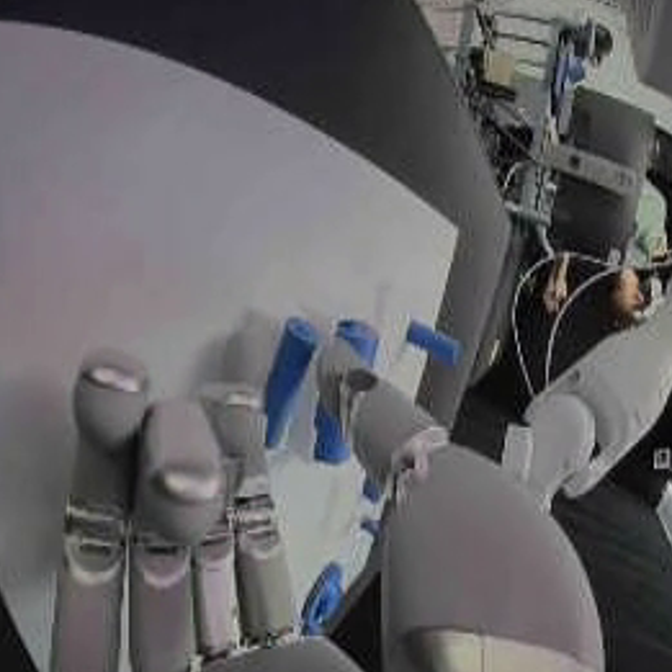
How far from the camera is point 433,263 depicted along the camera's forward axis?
11.69 inches

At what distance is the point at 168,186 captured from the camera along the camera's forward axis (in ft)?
0.314

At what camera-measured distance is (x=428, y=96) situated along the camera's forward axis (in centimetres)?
21.4

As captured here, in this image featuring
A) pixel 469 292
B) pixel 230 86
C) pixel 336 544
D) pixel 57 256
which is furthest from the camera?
pixel 469 292

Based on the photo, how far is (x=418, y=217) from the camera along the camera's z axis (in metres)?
0.246

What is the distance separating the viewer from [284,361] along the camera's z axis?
139mm

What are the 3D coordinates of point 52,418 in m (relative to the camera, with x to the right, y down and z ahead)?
(-0.081, 0.015, 0.077)

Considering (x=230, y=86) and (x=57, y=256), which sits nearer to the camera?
(x=57, y=256)

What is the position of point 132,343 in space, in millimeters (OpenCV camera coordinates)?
(-63, -1, 97)

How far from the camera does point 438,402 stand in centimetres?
50.2

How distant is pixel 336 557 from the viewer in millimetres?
308

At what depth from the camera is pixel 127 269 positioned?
0.297 feet

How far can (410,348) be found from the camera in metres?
0.307

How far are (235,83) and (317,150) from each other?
4.7cm

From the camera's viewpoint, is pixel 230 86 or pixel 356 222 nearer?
pixel 230 86

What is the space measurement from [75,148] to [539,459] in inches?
17.51

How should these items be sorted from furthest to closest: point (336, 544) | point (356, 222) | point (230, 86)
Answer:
1. point (336, 544)
2. point (356, 222)
3. point (230, 86)

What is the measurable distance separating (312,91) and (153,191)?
0.248ft

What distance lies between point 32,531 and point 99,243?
7.5cm

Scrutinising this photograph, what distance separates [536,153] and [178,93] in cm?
136.4

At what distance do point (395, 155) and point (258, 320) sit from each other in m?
0.120

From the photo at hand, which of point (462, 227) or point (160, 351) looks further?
point (462, 227)

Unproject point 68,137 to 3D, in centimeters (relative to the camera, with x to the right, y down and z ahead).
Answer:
(-6.4, -4.5, 6.8)
